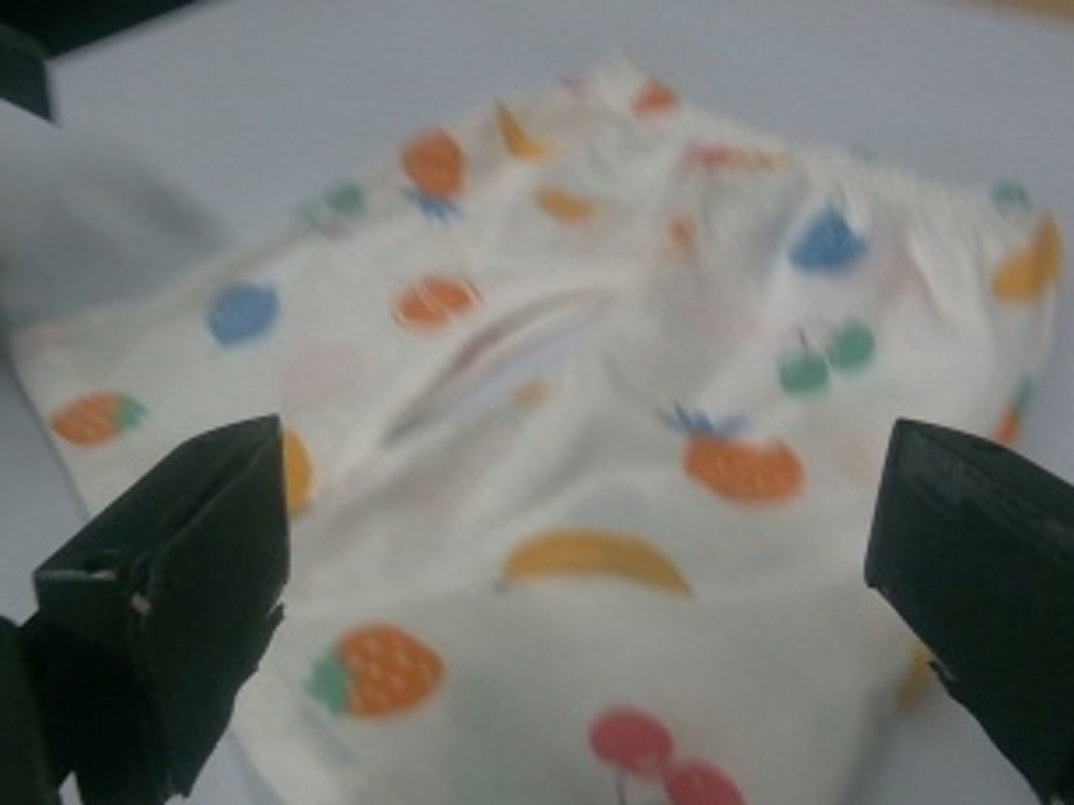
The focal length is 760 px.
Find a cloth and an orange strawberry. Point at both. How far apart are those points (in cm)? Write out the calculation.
Cloth: pixel (589, 656), depth ≈ 17.8 cm
Orange strawberry: pixel (376, 673), depth ≈ 18.2 cm
Gap across the image ≈ 5.1 cm
Depth gap = 18.2 - 17.8 = 0.4 cm
Distance = √(gap across the image² + depth gap²) = √(5.1² + 0.4²) = 5.1 cm
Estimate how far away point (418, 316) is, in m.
0.26
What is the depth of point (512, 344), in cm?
24.8
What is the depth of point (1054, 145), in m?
0.28
